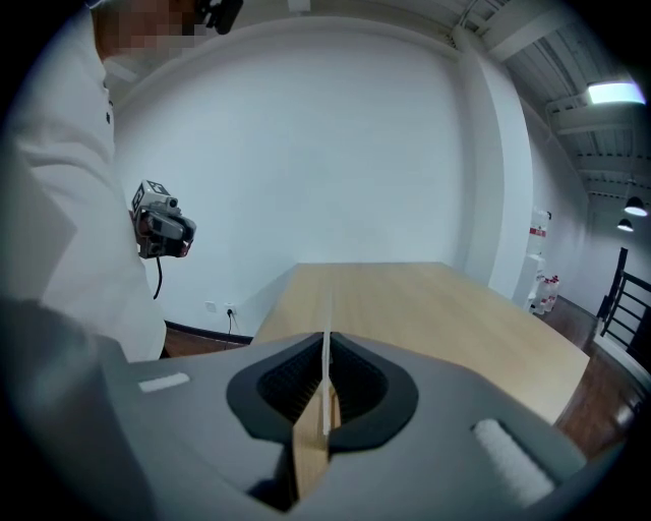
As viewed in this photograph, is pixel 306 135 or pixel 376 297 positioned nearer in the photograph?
pixel 376 297

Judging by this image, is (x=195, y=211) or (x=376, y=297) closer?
(x=376, y=297)

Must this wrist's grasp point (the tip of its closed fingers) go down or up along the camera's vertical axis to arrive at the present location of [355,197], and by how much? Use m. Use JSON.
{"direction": "up", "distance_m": 0.412}

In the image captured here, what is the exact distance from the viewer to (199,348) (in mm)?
1139

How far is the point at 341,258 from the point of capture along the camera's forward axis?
983 millimetres

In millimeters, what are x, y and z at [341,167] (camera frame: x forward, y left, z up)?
(820, -82, 530)

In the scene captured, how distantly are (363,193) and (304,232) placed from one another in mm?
427

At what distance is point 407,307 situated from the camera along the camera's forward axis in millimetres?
475

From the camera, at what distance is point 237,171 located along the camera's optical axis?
0.824 m

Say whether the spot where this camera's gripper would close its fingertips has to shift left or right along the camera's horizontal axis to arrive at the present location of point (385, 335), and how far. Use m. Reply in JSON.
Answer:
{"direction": "right", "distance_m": 0.158}

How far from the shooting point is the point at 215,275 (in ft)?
3.389

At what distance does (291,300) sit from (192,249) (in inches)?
40.94

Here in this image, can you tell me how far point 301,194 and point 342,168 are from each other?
0.286 meters

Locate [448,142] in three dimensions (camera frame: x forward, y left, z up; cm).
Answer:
(73.4, -82.0, 78.3)

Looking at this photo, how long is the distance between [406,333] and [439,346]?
0.093 meters

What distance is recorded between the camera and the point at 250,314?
1130 millimetres

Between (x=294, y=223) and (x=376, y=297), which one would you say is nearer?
(x=376, y=297)

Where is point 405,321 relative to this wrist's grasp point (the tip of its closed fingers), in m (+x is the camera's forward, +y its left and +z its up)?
(0.306, -0.240, -0.135)

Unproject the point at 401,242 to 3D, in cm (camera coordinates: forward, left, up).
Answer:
(94.3, -48.2, 10.2)

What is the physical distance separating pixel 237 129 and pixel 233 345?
173.6 centimetres

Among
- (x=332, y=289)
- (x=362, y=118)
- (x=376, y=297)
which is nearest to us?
(x=376, y=297)

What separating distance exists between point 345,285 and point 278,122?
3.347 ft

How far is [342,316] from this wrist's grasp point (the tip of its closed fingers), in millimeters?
367

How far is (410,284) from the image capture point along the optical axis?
0.648 m

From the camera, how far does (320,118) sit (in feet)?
2.393

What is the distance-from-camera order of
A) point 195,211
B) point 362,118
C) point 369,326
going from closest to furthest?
point 369,326, point 362,118, point 195,211

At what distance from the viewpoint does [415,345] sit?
1.043 feet
